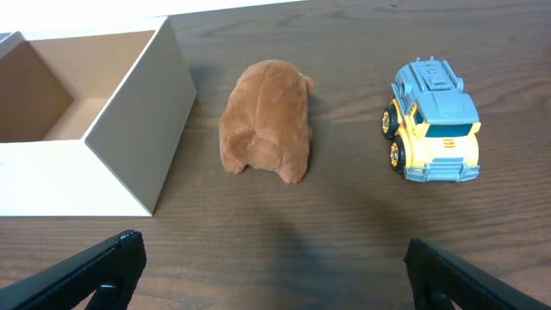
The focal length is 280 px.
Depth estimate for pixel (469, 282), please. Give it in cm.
6.7 cm
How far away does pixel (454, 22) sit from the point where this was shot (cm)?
42.2 cm
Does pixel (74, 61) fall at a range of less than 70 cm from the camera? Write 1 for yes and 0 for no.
1
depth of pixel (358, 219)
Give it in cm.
23.1 cm
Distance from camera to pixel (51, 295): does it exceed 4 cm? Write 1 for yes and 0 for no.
1
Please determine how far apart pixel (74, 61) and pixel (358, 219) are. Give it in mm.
363 mm
